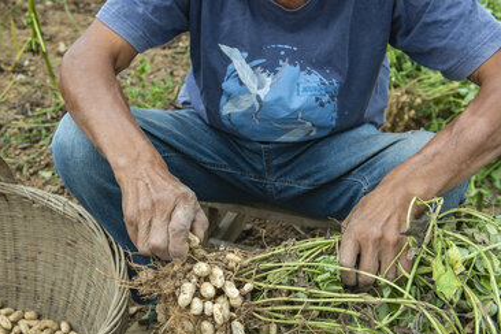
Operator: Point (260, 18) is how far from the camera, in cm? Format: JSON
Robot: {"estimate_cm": 118.0}
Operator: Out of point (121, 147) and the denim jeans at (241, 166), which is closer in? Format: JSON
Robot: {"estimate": "point (121, 147)"}
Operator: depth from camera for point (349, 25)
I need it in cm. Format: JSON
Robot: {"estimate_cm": 116.8}
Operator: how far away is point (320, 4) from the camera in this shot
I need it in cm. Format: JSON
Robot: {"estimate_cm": 115.9}
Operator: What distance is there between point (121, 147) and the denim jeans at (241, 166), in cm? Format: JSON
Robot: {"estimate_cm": 24.3}
